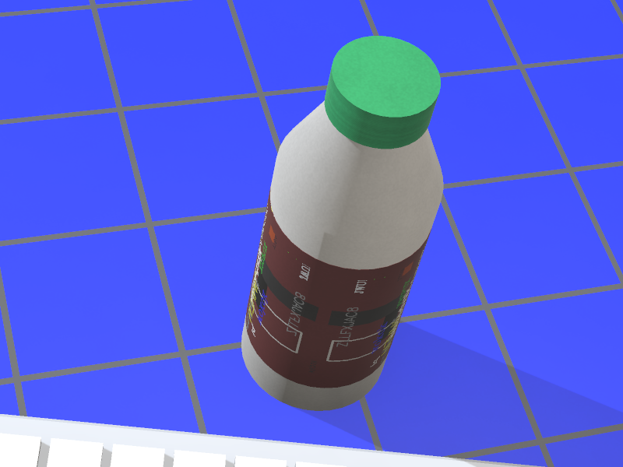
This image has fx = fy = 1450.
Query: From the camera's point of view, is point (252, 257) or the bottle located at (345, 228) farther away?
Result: Point (252, 257).
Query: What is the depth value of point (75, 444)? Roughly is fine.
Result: Approx. 45 cm.
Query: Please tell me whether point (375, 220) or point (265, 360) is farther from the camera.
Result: Point (265, 360).
